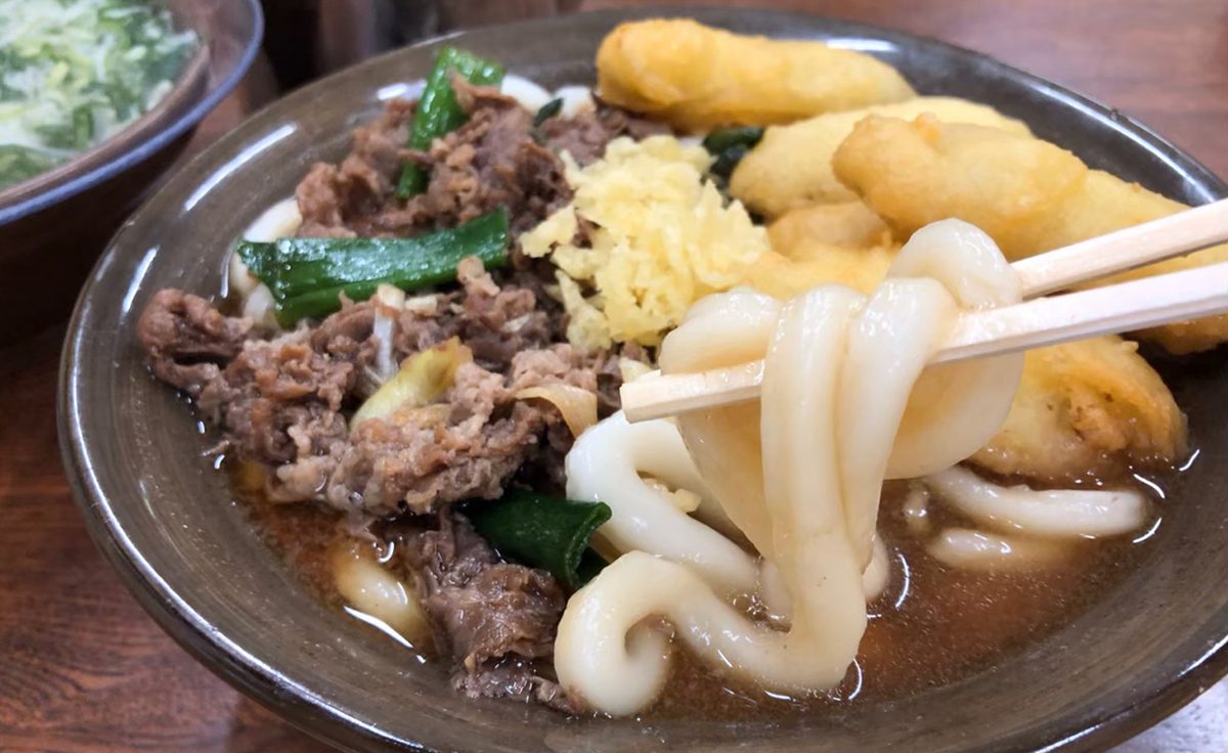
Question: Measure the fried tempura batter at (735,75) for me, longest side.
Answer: 3.0 in.

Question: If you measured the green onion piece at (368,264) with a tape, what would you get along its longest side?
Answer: 2.1 in.

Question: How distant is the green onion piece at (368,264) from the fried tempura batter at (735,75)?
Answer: 4.0 in.

